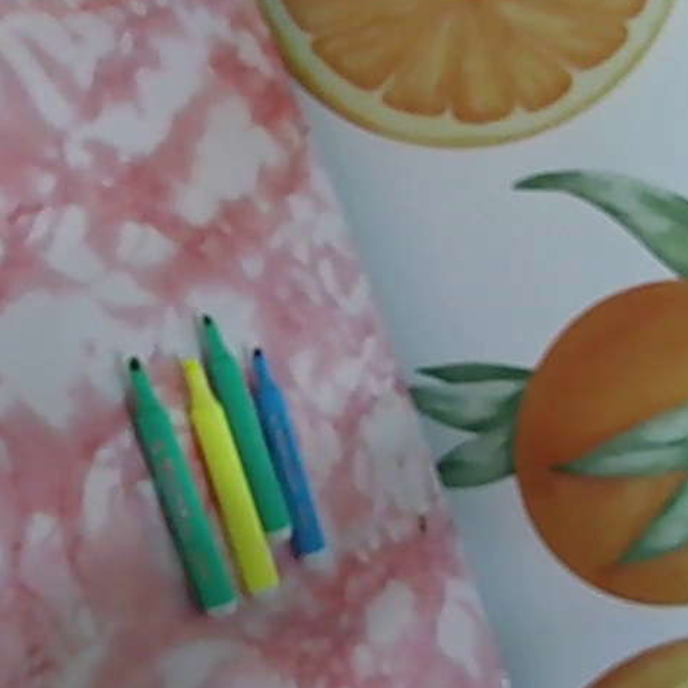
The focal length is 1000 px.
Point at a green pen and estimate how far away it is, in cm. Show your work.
Position in the image: (227, 379)
Opposite edges: (204, 316), (286, 538)
Span in pixels = √((286 - 204)² + (538 - 316)²) = 237 px
Real span ≈ 12.1 cm
Depth = focal length × real span / span in pixels = 1000 × 12.1 / 237 = 51.1 cm
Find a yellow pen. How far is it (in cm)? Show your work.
Position in the image: (253, 555)
Opposite edges: (189, 360), (265, 591)
Span in pixels = √((265 - 189)² + (591 - 360)²) = 243 px
Real span ≈ 11.9 cm
Depth = focal length × real span / span in pixels = 1000 × 11.9 / 243 = 49.0 cm
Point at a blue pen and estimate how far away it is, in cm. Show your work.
Position in the image: (311, 545)
Opposite edges: (254, 350), (315, 562)
Span in pixels = √((315 - 254)² + (562 - 350)²) = 221 px
Real span ≈ 12.0 cm
Depth = focal length × real span / span in pixels = 1000 × 12.0 / 221 = 54.3 cm
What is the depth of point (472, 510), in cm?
78.6
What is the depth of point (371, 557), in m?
0.602
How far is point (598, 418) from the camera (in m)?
0.735
